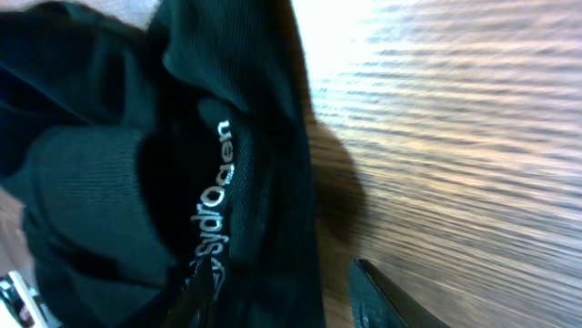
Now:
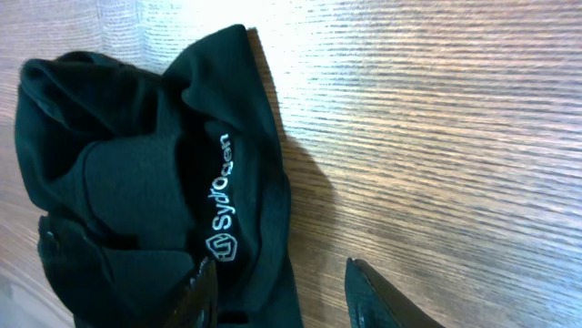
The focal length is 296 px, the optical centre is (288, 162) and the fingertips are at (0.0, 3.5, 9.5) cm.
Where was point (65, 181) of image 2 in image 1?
[16, 182]
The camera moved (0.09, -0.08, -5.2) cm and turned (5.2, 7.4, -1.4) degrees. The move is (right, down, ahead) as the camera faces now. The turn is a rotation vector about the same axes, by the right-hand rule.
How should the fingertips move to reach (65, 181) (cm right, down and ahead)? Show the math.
In image 1: (16, 182)
Lens distortion: small
Without the rotation = (16, 182) rotated by (-5.2, -7.4, 1.4) degrees = (-69, 206)
Shift in x = -69 − 65 = -134 px
Pixels from centre = -69 − 288 = -357 px
Depth = (focal length × move right − pixels from centre × move ahead) / shift = (296 × 0.09 − (-357) × (-5.2)) / (-134) = (26.64 − 1856.4) / (-134) = -1829.76 / (-134) = 13.7 cm
Right of the camera = (x − centre x) × depth / focal length = (65 − 288) × 13.7 / 296 = -10.3 cm
Down from the camera = (y − centre y) × depth / focal length = (181 − 162) × 13.7 / 296 = 0.9 cm
Offset = (right, down, depth) − fingertips = (-10.3, 0.9, 13.7) − (0.0, 3.5, 9.5) = (-10.3, -2.6, 4.2) cm
Between the fingers? no
